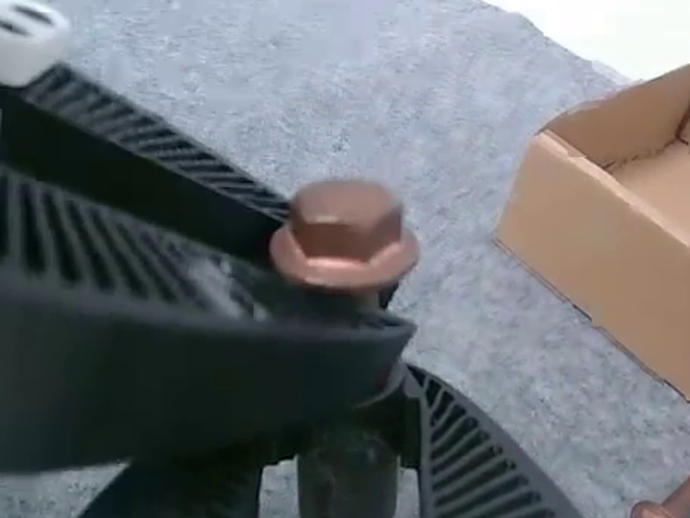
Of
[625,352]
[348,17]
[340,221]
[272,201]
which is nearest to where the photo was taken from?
[340,221]

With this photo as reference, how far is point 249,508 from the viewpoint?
3.74 inches

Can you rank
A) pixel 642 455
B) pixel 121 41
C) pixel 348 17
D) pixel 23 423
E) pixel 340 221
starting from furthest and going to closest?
pixel 348 17
pixel 121 41
pixel 642 455
pixel 340 221
pixel 23 423

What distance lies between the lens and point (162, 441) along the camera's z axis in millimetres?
76

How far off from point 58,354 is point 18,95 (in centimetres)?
4.4

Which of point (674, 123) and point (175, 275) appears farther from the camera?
point (674, 123)

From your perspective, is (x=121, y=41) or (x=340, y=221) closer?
(x=340, y=221)

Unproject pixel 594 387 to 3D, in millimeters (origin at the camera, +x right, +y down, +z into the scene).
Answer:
(108, 56, 291)

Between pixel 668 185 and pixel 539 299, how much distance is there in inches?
5.43

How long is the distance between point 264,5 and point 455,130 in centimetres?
17.5

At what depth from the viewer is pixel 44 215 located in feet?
0.25

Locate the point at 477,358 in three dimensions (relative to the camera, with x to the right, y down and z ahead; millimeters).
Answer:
(58, 43, 294)

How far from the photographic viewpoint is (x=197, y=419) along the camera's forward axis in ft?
0.26

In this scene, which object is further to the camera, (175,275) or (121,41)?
(121,41)

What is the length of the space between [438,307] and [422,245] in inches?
1.55

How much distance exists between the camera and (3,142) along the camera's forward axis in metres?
0.09

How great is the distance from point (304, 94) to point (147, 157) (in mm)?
321

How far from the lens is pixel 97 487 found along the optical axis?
239 millimetres

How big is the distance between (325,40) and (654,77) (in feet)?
0.70

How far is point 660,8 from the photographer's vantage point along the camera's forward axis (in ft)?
1.50

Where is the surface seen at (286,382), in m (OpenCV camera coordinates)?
(-0.008, 0.016, 0.088)

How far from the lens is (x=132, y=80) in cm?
39.9

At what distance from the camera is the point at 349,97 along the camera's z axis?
0.42 metres
